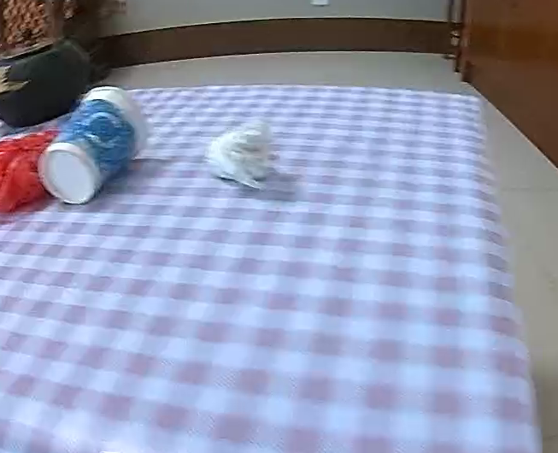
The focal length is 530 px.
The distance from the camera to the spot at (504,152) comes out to 1527 millimetres.
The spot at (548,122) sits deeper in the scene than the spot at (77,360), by 1209 millimetres.
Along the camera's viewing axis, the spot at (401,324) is 251 millimetres out.
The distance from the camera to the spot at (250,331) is 256 millimetres.
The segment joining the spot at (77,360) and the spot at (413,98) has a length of 450 millimetres.
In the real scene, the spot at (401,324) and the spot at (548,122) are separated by 1476 millimetres, point to point.
